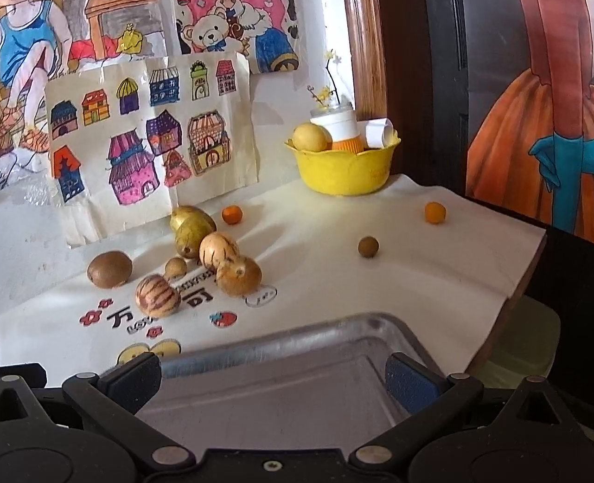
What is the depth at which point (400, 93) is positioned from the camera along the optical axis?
66.0 cm

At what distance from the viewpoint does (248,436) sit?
23.2 cm

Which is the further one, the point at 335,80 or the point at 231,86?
the point at 335,80

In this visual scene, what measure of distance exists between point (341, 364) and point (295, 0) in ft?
2.160

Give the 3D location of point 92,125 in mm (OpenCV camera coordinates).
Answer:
(-285, -173, 414)

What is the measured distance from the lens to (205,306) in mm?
380

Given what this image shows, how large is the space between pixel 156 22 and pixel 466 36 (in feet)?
2.094

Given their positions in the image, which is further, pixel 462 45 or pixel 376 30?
pixel 462 45

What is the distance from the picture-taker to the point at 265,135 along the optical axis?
25.19 inches

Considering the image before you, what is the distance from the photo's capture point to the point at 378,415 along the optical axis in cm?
23.8

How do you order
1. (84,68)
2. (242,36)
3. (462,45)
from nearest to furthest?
1. (84,68)
2. (242,36)
3. (462,45)

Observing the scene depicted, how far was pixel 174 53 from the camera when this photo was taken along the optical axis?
466mm

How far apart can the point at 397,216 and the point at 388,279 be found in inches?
6.60

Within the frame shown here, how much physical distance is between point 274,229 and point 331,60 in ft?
1.322

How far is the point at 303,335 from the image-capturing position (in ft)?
1.023

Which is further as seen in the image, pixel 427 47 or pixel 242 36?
pixel 427 47

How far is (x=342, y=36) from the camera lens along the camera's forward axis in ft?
2.046

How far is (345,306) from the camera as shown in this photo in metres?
0.362

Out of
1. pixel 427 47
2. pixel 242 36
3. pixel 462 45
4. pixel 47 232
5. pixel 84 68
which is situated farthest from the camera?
pixel 427 47

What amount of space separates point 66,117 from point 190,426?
421 millimetres

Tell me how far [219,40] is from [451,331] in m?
0.550

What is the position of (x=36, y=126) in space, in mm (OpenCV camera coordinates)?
(-350, -169, 359)

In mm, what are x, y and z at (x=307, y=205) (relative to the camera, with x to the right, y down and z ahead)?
(18, -63, 600)
